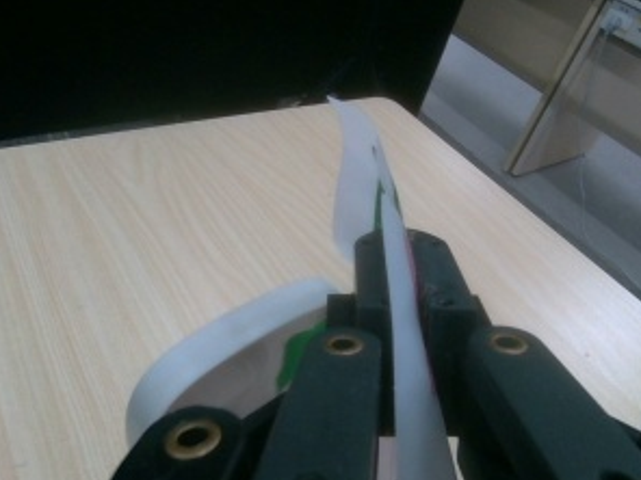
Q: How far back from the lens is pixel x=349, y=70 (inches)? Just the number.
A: 44.9
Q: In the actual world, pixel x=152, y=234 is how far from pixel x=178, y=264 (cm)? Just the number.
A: 3.8
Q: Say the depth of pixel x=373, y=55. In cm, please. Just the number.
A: 117.8
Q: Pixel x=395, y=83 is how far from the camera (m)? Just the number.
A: 1.295
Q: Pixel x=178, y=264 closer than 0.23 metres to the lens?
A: Nope.
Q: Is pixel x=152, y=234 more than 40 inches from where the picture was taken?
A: Nope.
